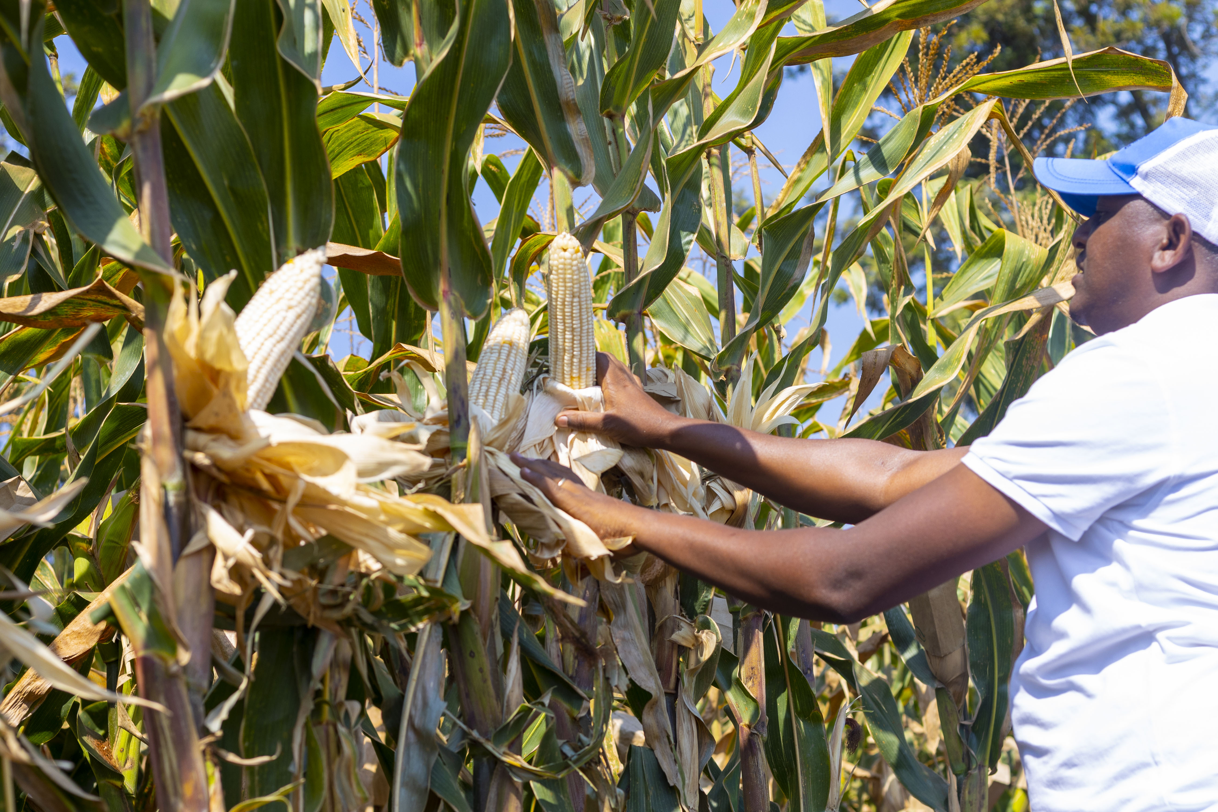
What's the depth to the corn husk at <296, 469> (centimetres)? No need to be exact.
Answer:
158 centimetres.
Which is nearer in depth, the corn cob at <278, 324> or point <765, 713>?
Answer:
The corn cob at <278, 324>.
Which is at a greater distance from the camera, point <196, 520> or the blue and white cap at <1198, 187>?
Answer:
The blue and white cap at <1198, 187>.
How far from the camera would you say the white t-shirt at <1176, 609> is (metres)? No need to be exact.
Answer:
1.79 metres.
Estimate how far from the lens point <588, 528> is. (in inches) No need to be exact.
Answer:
74 inches.
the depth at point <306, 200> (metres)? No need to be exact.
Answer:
1.77 metres.
